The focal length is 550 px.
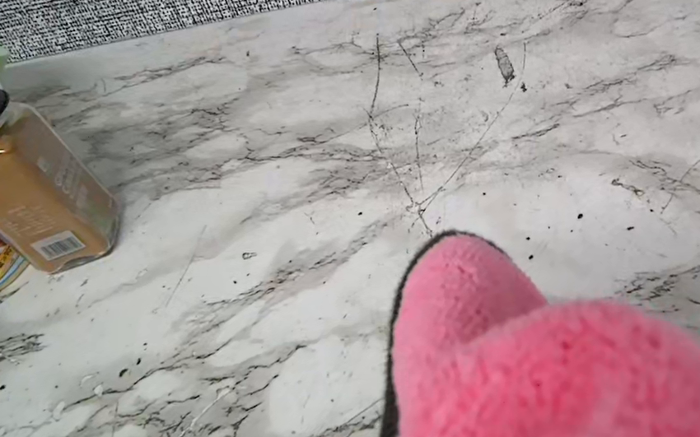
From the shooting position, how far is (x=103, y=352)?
338mm

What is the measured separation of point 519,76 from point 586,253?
0.512ft

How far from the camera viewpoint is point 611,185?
0.280 metres

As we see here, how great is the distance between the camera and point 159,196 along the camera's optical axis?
1.360ft

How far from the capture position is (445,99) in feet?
1.254

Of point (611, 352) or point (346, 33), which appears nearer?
point (611, 352)

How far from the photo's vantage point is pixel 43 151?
1.153ft

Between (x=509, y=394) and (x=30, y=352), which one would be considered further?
(x=30, y=352)

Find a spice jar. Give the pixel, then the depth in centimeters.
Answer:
(12, 174), 33.8 centimeters

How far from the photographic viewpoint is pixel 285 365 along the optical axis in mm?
287

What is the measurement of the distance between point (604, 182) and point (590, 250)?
0.046 m

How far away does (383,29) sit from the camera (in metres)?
0.472

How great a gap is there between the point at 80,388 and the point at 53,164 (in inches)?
4.52

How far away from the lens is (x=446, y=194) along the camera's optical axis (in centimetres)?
32.2

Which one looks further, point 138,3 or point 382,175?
point 138,3

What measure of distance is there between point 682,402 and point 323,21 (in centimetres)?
50.0

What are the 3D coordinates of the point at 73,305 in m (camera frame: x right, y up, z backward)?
(-0.150, -0.046, -0.371)

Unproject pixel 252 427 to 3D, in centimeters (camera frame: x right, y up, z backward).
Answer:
(-4.0, -8.8, -27.3)
